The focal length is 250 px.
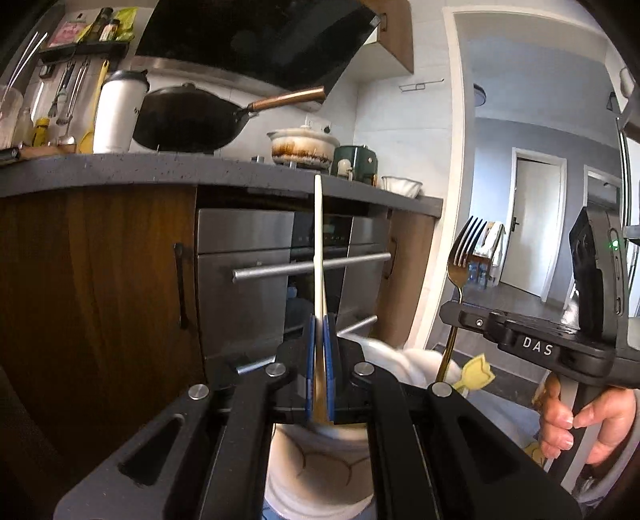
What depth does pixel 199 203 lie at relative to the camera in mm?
379

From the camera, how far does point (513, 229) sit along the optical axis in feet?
9.18

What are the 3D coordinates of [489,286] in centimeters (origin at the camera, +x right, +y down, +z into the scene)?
(235.7, 32.2, 274.8)

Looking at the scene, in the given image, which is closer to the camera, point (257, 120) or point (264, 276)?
point (264, 276)

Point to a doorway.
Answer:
[540,200]

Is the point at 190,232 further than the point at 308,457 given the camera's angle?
Yes

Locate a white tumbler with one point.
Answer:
[118,112]

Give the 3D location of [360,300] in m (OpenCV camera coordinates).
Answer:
(0.137, 0.117, 0.756)

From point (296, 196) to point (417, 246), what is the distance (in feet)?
2.08

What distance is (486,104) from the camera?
91.36 inches

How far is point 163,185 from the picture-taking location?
1.006 feet

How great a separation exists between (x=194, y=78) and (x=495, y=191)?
3.66m

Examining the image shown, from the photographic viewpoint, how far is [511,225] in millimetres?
2657

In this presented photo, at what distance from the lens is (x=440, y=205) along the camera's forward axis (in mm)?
1020

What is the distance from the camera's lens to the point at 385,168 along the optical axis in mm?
1220

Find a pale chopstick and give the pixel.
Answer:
[318,248]

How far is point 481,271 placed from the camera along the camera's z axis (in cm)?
273.0

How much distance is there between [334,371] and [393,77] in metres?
1.54

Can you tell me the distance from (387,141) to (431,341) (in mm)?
1127

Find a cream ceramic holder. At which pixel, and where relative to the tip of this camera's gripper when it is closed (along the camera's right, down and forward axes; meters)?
(320, 468), offset (0.002, 0.063, -0.044)

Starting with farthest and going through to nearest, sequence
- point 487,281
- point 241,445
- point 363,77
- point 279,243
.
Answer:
point 487,281
point 363,77
point 279,243
point 241,445
